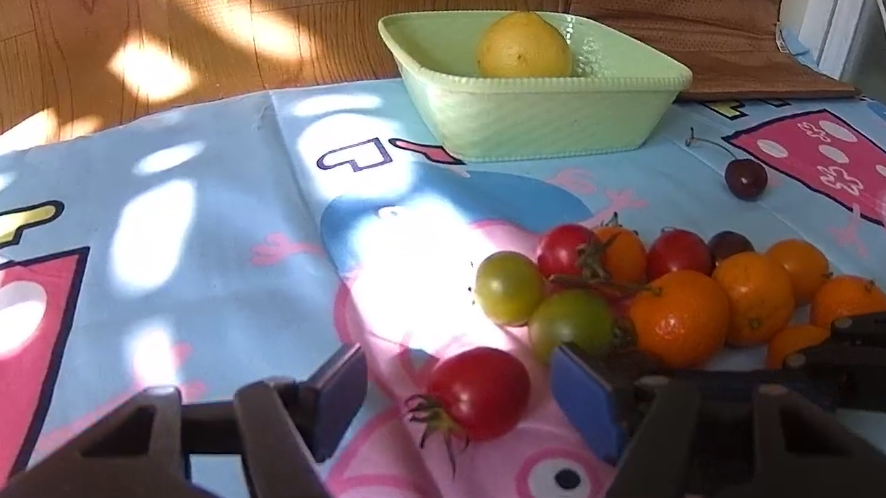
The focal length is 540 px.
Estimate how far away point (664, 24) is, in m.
0.524
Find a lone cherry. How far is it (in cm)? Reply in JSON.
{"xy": [745, 178], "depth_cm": 27.7}
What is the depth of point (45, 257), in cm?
19.6
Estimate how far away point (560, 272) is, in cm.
18.3
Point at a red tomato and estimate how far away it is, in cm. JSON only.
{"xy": [481, 392], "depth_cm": 14.8}
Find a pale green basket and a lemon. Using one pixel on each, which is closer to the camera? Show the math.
Pale green basket: at (528, 124), depth: about 27.7 cm
Lemon: at (522, 45), depth: about 33.3 cm
Compare the depths: 27.7 < 33.3
Closer: pale green basket
